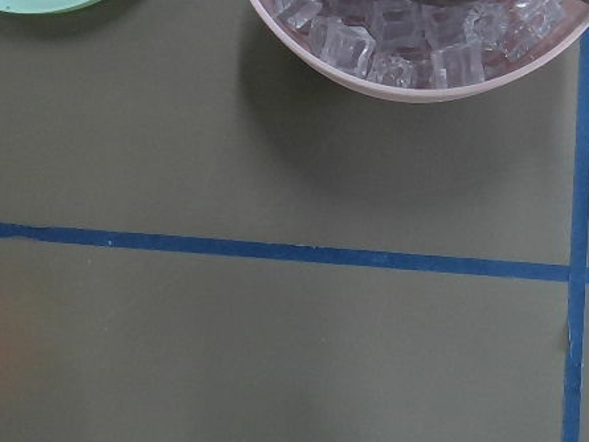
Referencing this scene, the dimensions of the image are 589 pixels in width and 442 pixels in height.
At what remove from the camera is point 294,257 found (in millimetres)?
378

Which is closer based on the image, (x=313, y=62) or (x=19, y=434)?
(x=313, y=62)

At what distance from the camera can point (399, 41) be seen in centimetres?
33.3

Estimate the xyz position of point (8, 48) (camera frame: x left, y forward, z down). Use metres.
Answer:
(0.184, 0.406, -0.112)

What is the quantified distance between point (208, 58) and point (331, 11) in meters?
0.094

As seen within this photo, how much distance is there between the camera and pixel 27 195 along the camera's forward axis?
0.398 meters

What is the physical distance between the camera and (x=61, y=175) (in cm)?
39.6

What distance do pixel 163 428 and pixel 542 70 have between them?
321mm

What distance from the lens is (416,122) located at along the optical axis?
1.236ft

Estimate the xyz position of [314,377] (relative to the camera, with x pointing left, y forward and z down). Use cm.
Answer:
(-1.2, 37.2, 9.5)

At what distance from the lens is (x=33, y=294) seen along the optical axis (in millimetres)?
392

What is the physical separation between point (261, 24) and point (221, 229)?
133 mm

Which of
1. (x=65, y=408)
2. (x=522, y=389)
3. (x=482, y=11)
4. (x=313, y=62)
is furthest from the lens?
(x=65, y=408)

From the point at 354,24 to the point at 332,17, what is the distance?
1.2 centimetres

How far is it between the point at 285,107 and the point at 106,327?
0.574ft

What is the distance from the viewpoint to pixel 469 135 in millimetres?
373

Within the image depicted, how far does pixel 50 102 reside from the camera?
1.315 feet

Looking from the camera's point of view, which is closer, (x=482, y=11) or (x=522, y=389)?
(x=482, y=11)

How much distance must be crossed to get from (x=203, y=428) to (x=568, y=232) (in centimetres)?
25.2

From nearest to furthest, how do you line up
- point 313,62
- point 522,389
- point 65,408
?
point 313,62 → point 522,389 → point 65,408

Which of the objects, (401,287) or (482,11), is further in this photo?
(401,287)

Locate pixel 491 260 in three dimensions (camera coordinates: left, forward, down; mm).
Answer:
(-120, 366, 24)

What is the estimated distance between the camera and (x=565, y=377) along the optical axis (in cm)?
35.7
